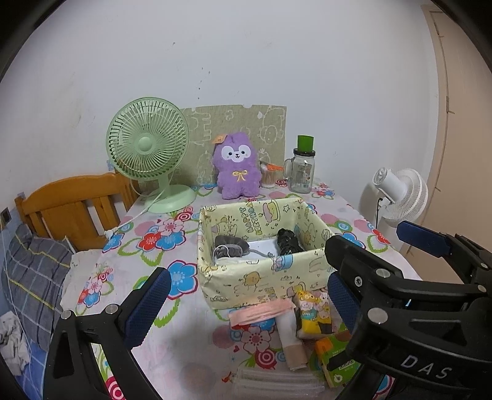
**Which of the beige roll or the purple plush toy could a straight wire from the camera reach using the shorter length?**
the beige roll

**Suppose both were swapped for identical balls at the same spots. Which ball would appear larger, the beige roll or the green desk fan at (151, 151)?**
the beige roll

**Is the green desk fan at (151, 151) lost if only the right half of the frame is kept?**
yes

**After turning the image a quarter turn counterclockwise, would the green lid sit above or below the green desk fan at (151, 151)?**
above

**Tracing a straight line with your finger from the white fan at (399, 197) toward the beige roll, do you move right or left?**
left

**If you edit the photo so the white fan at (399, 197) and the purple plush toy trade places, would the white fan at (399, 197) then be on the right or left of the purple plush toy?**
left

